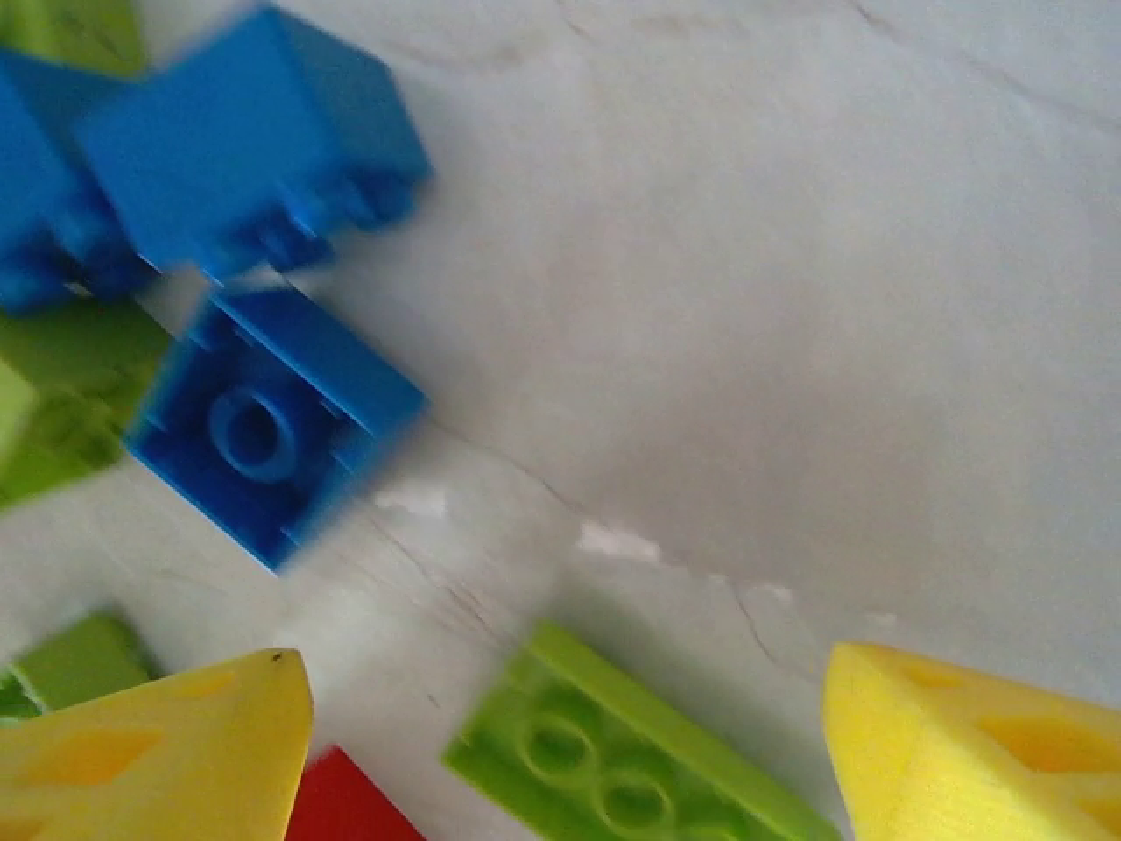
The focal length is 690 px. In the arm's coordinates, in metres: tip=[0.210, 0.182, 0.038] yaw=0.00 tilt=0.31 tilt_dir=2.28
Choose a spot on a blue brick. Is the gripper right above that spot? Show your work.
Blue brick: at (63, 244)
Where the gripper would land: (596, 586)
Gap right in the image ≈ -0.071 m
Gap up in the image ≈ 0.059 m
Image right, in the arm's axes = (cos(yaw), sin(yaw)) = (cos(0.00), sin(0.00)) = (1.000, 0.000)
Image up, in the arm's axes = (-sin(yaw), cos(yaw)) = (0.000, 1.000)
Move = gap right * image right + gap up * image up = -0.071 * (1.000, 0.000) + 0.059 * (0.000, 1.000) = (-0.071, 0.059) m
Goal = tip + move = (0.210, 0.182) + (-0.071, 0.059) = (0.139, 0.241) m
Distance to move = sqrt((-0.071)^2 + 0.059^2) = 0.092 m
Lined up (within 0.02 m)? 0.092 >= 0.02, so no
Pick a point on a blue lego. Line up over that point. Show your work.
Blue lego: at (270, 412)
Where the gripper would land: (596, 586)
Gap right in the image ≈ -0.049 m
Gap up in the image ≈ 0.033 m
Image right, in the arm's axes = (cos(yaw), sin(yaw)) = (cos(0.00), sin(0.00)) = (1.000, 0.000)
Image up, in the arm's axes = (-sin(yaw), cos(yaw)) = (0.000, 1.000)
Move = gap right * image right + gap up * image up = -0.049 * (1.000, 0.000) + 0.033 * (0.000, 1.000) = (-0.049, 0.033) m
Goal = tip + move = (0.210, 0.182) + (-0.049, 0.033) = (0.161, 0.215) m
Distance to move = sqrt((-0.049)^2 + 0.033^2) = 0.059 m
Lined up before the move (within 0.02 m)? 0.059 >= 0.02, so no
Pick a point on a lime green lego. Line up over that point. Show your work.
Lime green lego: at (79, 363)
Where the gripper would land: (596, 586)
Gap right in the image ≈ -0.079 m
Gap up in the image ≈ 0.041 m
Image right, in the arm's axes = (cos(yaw), sin(yaw)) = (cos(0.00), sin(0.00)) = (1.000, 0.000)
Image up, in the arm's axes = (-sin(yaw), cos(yaw)) = (0.000, 1.000)
Move = gap right * image right + gap up * image up = -0.079 * (1.000, 0.000) + 0.041 * (0.000, 1.000) = (-0.079, 0.041) m
Goal = tip + move = (0.210, 0.182) + (-0.079, 0.041) = (0.131, 0.223) m
Distance to move = sqrt((-0.079)^2 + 0.041^2) = 0.089 m
Lined up before the move (within 0.02 m)? 0.089 >= 0.02, so no
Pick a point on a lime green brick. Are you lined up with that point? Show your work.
Lime green brick: at (83, 34)
Where the gripper would land: (596, 586)
Gap right in the image ≈ -0.076 m
Gap up in the image ≈ 0.090 m
Image right, in the arm's axes = (cos(yaw), sin(yaw)) = (cos(0.00), sin(0.00)) = (1.000, 0.000)
Image up, in the arm's axes = (-sin(yaw), cos(yaw)) = (0.000, 1.000)
Move = gap right * image right + gap up * image up = -0.076 * (1.000, 0.000) + 0.090 * (0.000, 1.000) = (-0.076, 0.090) m
Goal = tip + move = (0.210, 0.182) + (-0.076, 0.090) = (0.134, 0.272) m
Distance to move = sqrt((-0.076)^2 + 0.090^2) = 0.118 m
Lined up (within 0.02 m)? 0.118 >= 0.02, so no
